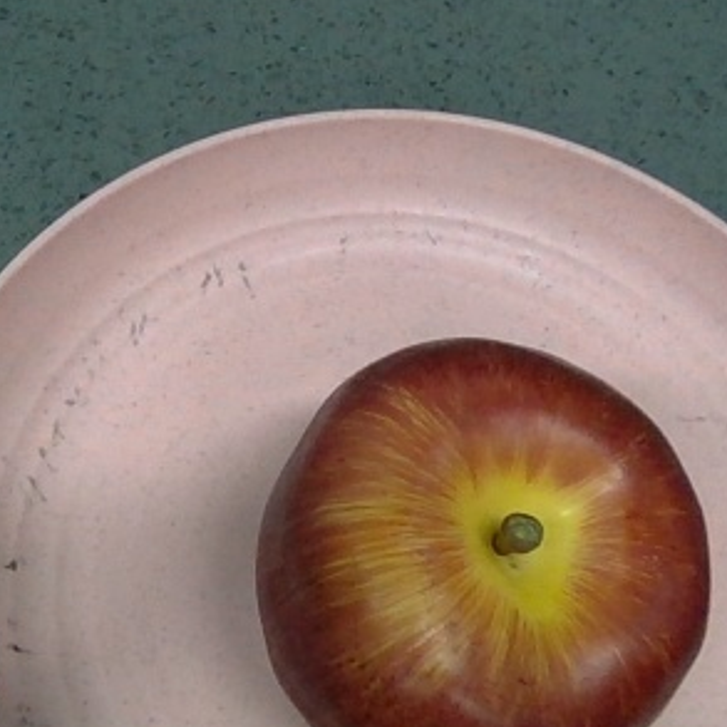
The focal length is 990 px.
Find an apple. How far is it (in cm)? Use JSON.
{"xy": [485, 544], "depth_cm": 14.9}
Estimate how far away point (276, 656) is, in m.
0.166
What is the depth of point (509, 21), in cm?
30.6
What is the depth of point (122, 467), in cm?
22.2
